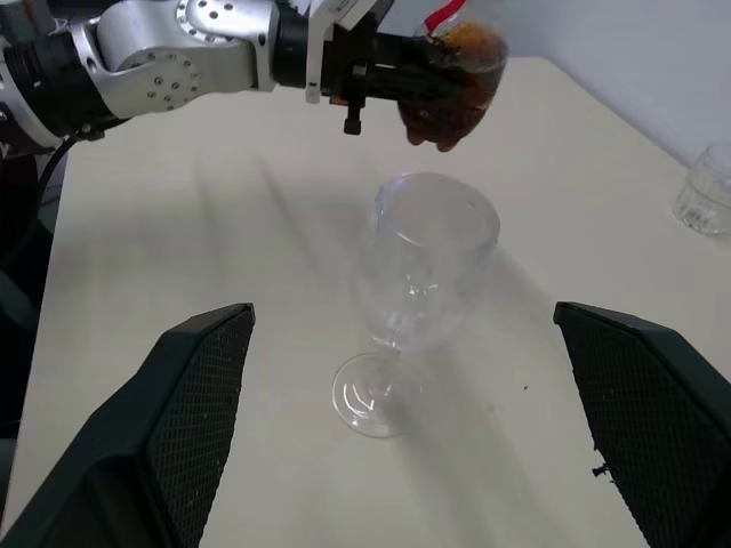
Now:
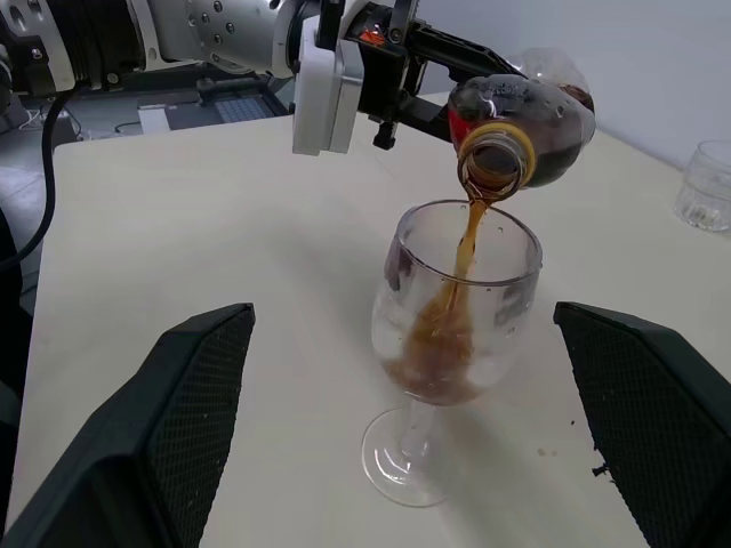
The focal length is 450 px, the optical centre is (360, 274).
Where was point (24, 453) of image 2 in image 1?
[39, 347]
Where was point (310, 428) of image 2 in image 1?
[291, 360]
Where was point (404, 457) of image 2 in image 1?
[369, 395]
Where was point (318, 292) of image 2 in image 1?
[316, 240]
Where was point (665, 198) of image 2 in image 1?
[667, 194]
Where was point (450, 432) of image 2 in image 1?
[416, 380]
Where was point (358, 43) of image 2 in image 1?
moved
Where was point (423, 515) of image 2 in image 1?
[379, 446]
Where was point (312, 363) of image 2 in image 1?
[301, 304]
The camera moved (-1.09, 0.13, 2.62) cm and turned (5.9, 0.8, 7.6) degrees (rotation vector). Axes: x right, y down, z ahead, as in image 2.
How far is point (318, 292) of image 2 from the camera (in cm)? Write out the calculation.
Same point in image 1: (316, 240)
Lens distortion: small
Without the rotation = (316, 240) rotated by (-5.9, -0.8, -7.6) degrees = (309, 293)
Disparity in x = 309 − 318 = -9 px, too small to triangulate
Estimated depth ≈ 39.8 cm
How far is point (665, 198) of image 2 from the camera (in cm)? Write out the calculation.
Same point in image 1: (667, 194)
Lens distortion: small
Without the rotation = (667, 194) rotated by (-5.9, -0.8, -7.6) degrees = (643, 203)
Disparity in x = 643 − 665 = -22 px
Pixels from centre = 643 − 360 = 283 px
Depth = (focal length × move right − pixels from centre × move ahead) / disparity = (450 × (-1.09) − 283 × 2.62) / (-22) = (-490.5 − 741.46) / (-22) = -1231.96 / (-22) = 56.0 cm
